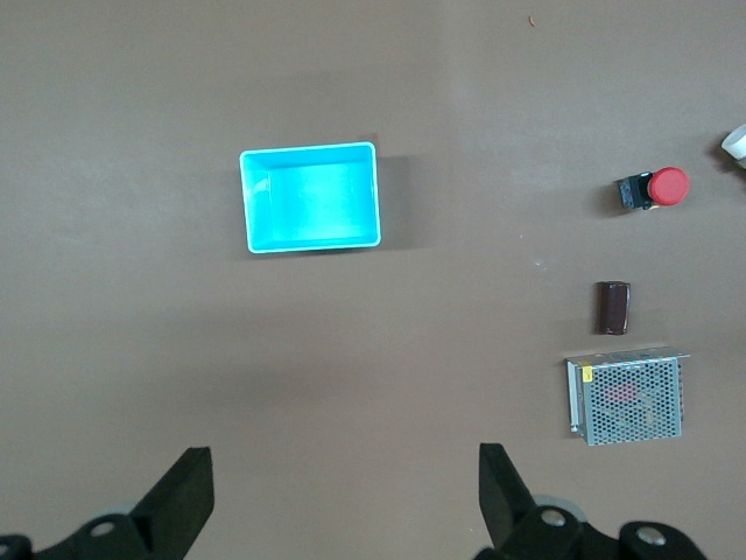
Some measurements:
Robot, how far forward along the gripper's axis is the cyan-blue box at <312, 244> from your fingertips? About 14.6 in, forward only.
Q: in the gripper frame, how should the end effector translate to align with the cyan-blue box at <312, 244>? Shift 2.5 in to the left and 3.0 in up.
